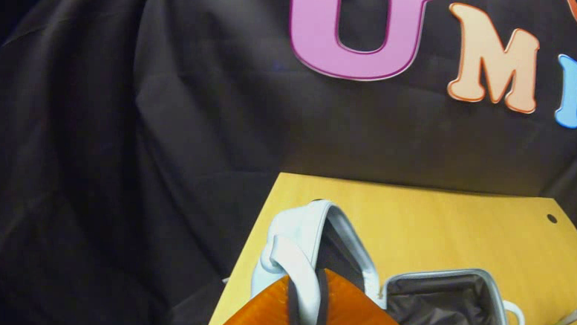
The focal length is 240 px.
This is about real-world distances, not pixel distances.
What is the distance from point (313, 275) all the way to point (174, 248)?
0.801m

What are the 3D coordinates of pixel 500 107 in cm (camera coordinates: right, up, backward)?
(52.8, 17.3, -40.7)

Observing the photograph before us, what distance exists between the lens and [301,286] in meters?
0.110

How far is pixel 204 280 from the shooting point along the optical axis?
84.2 centimetres

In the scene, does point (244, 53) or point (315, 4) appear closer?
point (315, 4)

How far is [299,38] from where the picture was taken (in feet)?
1.452

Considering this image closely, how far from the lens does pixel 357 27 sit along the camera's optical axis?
401mm

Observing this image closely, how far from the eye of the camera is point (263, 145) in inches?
25.16

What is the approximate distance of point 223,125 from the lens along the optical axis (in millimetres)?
619

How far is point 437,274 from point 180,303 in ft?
3.072

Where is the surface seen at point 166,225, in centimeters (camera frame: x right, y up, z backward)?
(-42.4, -23.6, -71.4)

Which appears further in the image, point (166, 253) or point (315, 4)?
point (166, 253)

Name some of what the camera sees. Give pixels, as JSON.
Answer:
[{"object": "suitcase", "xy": [314, 254]}]

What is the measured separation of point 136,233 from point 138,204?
0.101 m

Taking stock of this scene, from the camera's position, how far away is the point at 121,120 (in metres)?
0.524

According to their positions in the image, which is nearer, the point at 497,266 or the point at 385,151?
the point at 497,266

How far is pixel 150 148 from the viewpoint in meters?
0.639

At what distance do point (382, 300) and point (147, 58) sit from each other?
803 millimetres
